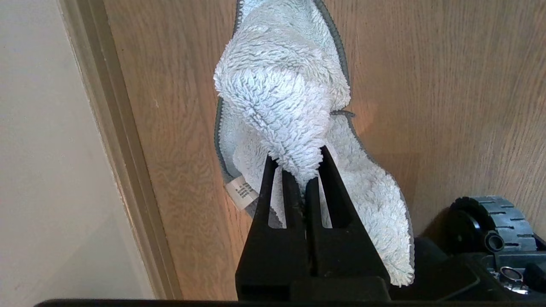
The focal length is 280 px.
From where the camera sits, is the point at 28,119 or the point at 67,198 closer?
the point at 28,119

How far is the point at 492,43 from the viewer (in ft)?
1.363

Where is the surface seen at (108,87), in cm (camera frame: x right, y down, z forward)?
(-25.5, -10.8, 42.5)

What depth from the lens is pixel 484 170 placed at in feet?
1.642

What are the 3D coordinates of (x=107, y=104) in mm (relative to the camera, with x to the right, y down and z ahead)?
(-255, -81, 424)

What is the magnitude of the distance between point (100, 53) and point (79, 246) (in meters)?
0.278

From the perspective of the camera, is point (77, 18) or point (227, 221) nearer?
point (77, 18)

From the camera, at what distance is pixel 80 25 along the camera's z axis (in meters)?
0.374

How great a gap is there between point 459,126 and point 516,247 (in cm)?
20.0

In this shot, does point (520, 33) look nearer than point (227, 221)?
Yes

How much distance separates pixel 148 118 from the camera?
49.1 centimetres

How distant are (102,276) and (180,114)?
0.287 metres

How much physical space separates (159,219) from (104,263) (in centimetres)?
15.8

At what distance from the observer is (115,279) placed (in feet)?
1.503

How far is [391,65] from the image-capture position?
0.433m

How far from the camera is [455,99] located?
452 millimetres

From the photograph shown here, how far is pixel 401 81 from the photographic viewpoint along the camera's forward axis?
0.443 m
